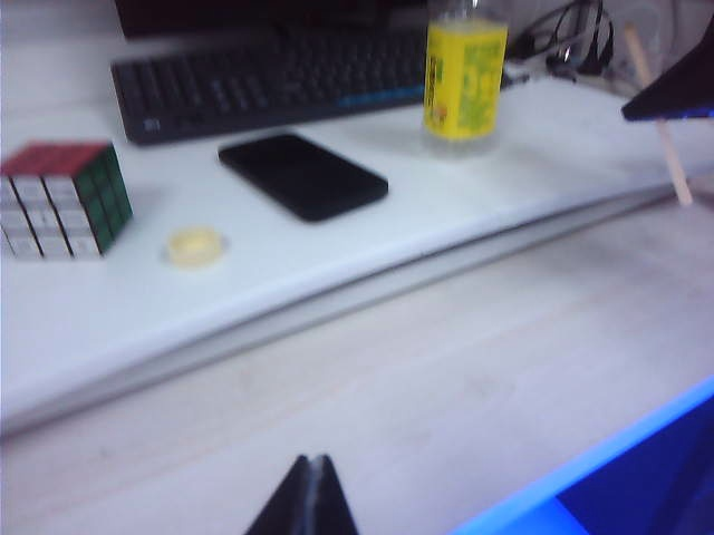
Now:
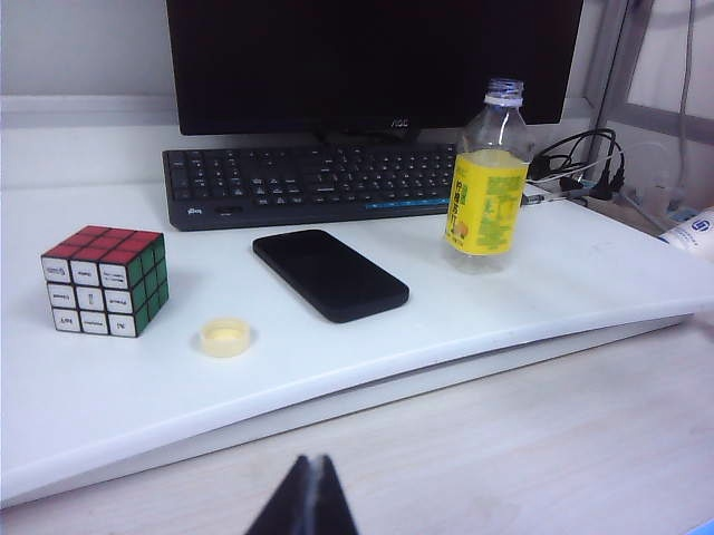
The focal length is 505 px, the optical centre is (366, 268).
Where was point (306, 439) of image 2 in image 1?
[294, 345]
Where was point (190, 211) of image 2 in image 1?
[147, 123]
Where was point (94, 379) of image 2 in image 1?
[60, 302]
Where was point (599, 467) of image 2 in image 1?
[595, 339]
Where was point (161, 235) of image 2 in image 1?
[110, 146]
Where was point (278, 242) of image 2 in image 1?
[245, 148]
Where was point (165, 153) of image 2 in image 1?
[114, 66]
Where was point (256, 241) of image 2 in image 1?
[221, 149]
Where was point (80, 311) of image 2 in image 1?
[37, 234]
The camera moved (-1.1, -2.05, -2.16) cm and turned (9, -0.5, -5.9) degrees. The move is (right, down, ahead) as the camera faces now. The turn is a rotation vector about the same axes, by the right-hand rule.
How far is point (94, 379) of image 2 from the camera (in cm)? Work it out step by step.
Match in image 1: (60, 302)
Lens distortion: small
Corrected for the turn = (60, 302) rotated by (-9, 0.5, 5.9) degrees = (54, 350)
Parallax in x = 54 - 94 = -40 px
Pixels from centre = 54 - 366 = -312 px
Depth = (focal length * move right - pixels from centre * move ahead) / parallax = (505 * (-1.1) - (-312) * (-2.16)) / (-40) = (-555.5 - 673.92) / (-40) = -1229.42 / (-40) = 30.7 cm
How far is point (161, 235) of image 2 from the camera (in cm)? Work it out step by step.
Match in image 1: (110, 146)
Lens distortion: small
Corrected for the turn = (110, 146) rotated by (-9, 0.5, 5.9) degrees = (132, 203)
Parallax in y = 203 - 235 = -32 px
Pixels from centre = 203 - 268 = -65 px
Depth = (focal length * move down - pixels from centre * move ahead) / parallax = (505 * (-2.05) - (-65) * (-2.16)) / (-32) = (-1035.25 - 140.4) / (-32) = -1175.65 / (-32) = 36.7 cm
